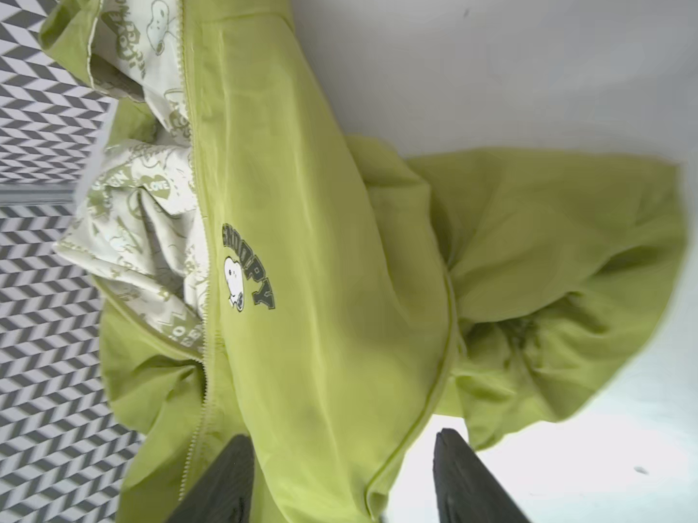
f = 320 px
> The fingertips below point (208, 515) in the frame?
no
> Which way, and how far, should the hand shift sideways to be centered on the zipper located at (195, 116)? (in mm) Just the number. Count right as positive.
-68
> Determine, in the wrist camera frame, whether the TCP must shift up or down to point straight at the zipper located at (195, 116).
up
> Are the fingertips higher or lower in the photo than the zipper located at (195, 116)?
lower
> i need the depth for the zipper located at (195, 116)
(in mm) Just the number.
182
